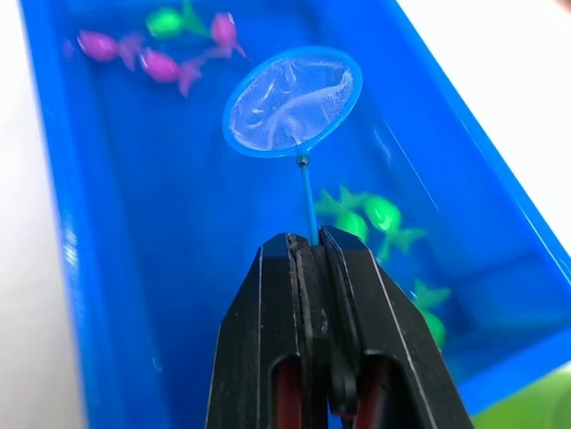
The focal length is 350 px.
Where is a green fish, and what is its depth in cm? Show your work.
Pixel: (385, 216)
Endpoints: (388, 201), (403, 252)
Size in the image = √((403 - 388)² + (252 - 201)²) = 53 px
True size ≈ 2.9 cm
Depth = focal length × true size / size in the image = 350 × 2.9 / 53 = 19.2 cm
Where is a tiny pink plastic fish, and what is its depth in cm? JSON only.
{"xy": [223, 27], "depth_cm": 21.9}
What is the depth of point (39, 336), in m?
0.16
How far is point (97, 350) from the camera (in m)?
0.10
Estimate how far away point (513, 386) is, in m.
0.11
